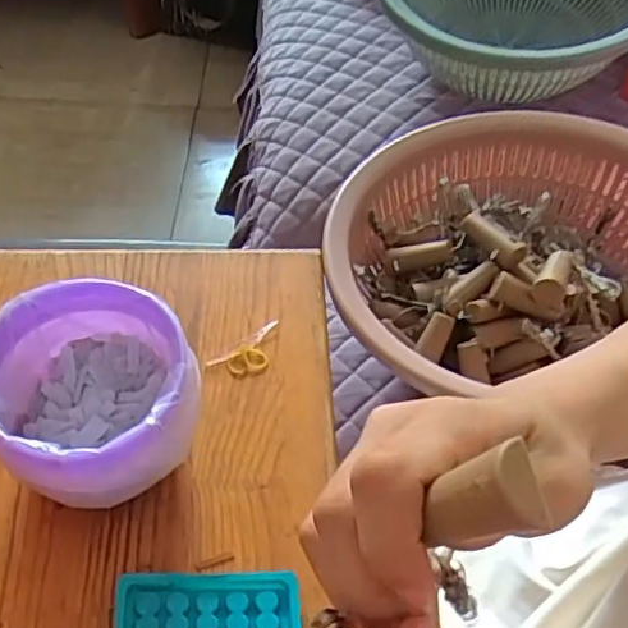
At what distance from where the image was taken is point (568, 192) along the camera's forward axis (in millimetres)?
626

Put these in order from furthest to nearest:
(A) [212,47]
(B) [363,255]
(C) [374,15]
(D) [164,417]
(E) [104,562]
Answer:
(A) [212,47] > (C) [374,15] > (B) [363,255] > (E) [104,562] > (D) [164,417]

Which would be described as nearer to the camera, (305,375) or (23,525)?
(23,525)

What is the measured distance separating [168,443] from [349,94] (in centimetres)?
55.8

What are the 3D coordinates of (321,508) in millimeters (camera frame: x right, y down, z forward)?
(2, 56, 207)

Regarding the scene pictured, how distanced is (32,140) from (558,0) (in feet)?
3.392

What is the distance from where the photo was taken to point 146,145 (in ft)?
4.809

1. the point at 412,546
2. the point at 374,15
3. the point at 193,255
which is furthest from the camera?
the point at 374,15

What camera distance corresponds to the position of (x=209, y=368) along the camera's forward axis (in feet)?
1.525

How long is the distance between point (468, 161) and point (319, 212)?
0.169 meters

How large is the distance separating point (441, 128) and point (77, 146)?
3.326ft

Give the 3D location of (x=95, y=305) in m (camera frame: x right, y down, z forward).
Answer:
(-0.123, -0.005, 0.398)

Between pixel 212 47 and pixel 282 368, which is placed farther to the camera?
pixel 212 47

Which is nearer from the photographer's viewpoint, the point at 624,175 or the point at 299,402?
the point at 299,402

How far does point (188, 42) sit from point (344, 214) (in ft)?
4.054

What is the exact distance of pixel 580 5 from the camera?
81.3 centimetres

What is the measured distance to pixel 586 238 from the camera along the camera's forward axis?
619 mm

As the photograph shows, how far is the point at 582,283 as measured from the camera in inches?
20.92

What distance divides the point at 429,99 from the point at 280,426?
474 millimetres

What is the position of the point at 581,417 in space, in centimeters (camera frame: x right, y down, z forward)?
(9.4, 3.7, 26.6)

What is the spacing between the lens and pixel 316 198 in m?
0.746

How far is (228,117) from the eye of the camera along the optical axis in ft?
5.001

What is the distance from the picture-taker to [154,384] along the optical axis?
40.2 centimetres
